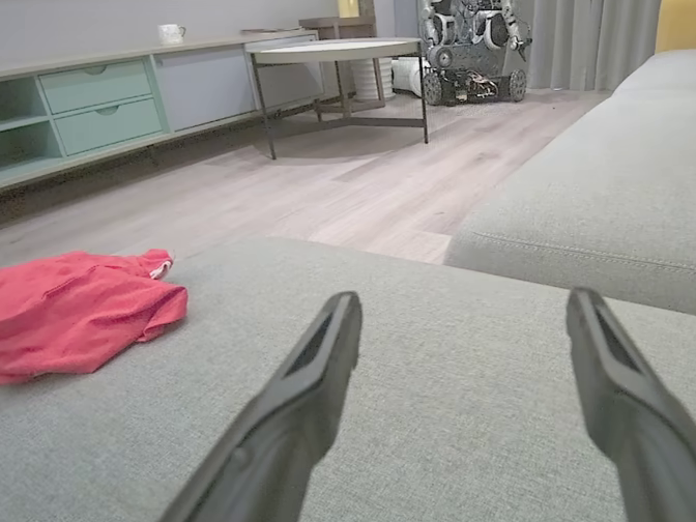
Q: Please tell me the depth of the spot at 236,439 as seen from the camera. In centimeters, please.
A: 7.7 centimeters
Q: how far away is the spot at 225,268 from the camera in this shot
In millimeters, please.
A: 593 millimeters
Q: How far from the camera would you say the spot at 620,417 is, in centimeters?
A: 7.2 centimeters
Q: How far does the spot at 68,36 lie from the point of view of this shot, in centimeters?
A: 231.2 centimeters
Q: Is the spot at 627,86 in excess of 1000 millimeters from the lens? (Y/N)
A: Y
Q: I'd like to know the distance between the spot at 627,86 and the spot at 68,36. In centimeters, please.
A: 219.2 centimeters
